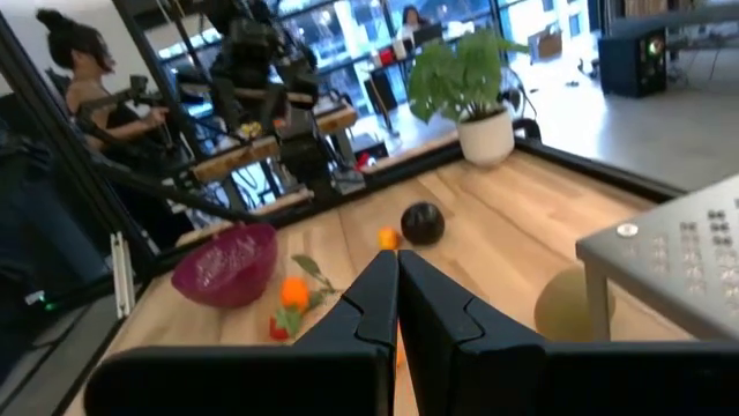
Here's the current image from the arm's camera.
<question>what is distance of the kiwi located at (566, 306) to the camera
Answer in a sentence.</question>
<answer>The estimated depth of the kiwi located at (566, 306) from the camera is 29 cm.</answer>
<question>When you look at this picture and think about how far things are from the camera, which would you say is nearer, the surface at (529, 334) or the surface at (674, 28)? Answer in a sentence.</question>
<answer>For the surface at (529, 334) versus the surface at (674, 28), closer to the camera is the surface at (529, 334).</answer>
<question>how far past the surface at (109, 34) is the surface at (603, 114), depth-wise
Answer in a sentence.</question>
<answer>How much farther the surface at (603, 114) is than the surface at (109, 34) from the camera: 115 cm.</answer>
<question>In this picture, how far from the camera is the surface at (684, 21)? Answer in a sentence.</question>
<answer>Measured from the camera, the surface at (684, 21) is 275 cm away.</answer>
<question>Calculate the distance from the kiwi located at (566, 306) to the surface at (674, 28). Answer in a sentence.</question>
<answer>A straight line from the kiwi located at (566, 306) to the surface at (674, 28) would be 367 cm long.</answer>
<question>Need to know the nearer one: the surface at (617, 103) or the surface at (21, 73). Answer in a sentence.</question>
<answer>Comparing the surface at (617, 103) with the surface at (21, 73), the nearer to the camera is the surface at (21, 73).</answer>
